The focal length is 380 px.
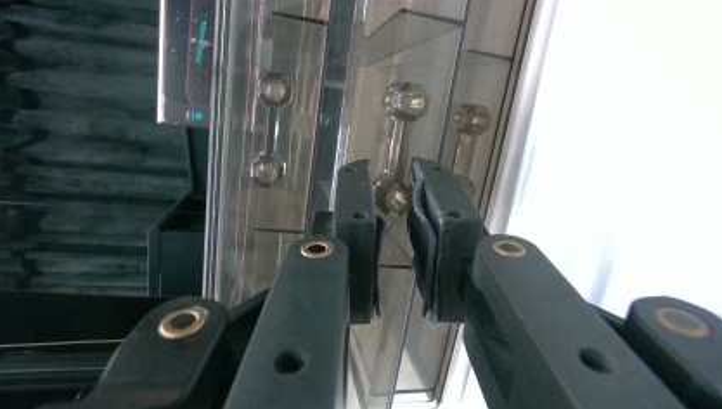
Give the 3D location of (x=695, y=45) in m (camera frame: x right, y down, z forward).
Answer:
(0.072, -0.034, 0.080)

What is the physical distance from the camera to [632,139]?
92mm

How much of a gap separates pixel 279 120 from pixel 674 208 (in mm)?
108

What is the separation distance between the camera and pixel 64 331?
3.577ft

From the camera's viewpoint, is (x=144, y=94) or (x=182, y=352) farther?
(x=144, y=94)

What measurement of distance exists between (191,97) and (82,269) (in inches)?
42.68

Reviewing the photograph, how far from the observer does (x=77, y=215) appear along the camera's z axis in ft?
5.702

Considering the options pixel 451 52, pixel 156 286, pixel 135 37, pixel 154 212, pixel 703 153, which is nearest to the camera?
pixel 703 153

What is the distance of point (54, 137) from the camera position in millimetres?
1634

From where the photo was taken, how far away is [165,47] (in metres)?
1.364

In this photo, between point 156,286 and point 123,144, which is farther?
point 123,144

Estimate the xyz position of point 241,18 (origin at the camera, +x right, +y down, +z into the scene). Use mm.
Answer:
(-36, -56, 113)

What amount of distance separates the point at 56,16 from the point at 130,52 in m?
0.289

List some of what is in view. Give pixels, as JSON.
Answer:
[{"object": "clear bar handle", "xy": [395, 144]}]

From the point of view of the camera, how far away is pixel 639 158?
0.297 ft

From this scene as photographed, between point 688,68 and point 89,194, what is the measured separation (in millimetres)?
2113

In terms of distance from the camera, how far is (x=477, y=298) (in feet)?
0.221

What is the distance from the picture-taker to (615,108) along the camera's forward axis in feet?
0.321
